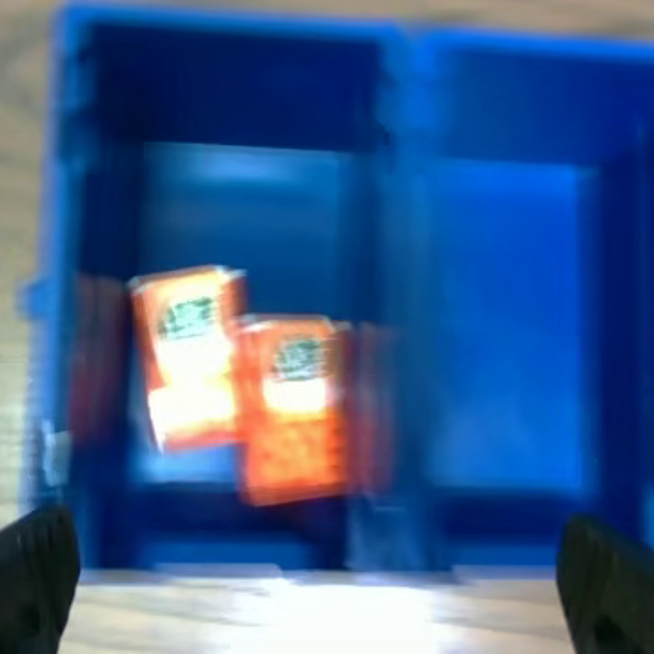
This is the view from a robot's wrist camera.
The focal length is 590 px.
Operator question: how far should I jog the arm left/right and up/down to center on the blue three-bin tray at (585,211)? 4.1 in to the right, 0.4 in up
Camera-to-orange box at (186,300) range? 8.1 in
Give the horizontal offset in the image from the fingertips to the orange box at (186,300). 1.9 in to the left
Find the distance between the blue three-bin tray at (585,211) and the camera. 9.4 in
